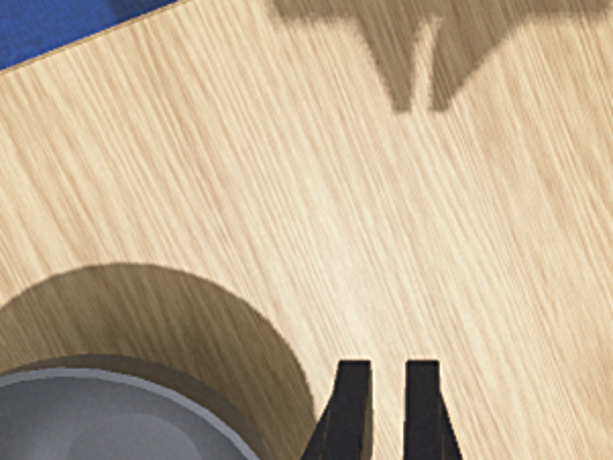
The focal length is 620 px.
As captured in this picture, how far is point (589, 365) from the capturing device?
0.812 ft

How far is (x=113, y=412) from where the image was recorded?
0.905 feet

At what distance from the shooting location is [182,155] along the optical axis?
24.6cm

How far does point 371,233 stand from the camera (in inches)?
9.61

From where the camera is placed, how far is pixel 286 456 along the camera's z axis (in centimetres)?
27.7

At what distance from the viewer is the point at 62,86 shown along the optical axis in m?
0.24

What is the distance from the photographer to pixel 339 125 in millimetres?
234

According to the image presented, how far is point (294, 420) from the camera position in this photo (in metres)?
0.27
